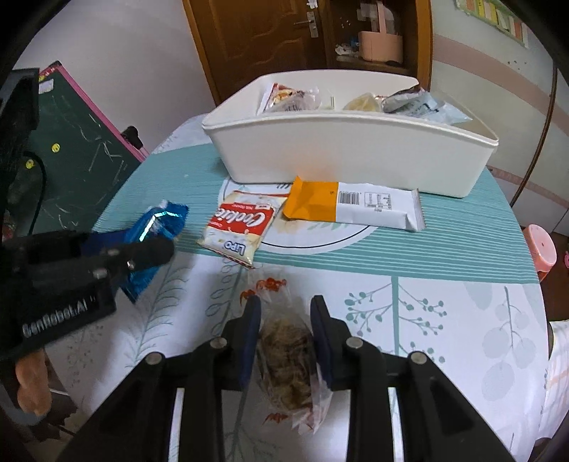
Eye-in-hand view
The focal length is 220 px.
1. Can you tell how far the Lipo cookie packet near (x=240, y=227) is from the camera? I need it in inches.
7.4 in
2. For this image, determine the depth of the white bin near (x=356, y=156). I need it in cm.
18.6 cm
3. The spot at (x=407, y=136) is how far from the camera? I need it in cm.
15.0 cm
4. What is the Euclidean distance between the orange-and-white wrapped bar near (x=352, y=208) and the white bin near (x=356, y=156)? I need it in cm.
5.2 cm
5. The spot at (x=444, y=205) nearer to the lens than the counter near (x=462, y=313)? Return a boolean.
False
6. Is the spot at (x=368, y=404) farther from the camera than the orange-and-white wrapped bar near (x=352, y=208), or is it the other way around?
The orange-and-white wrapped bar near (x=352, y=208)
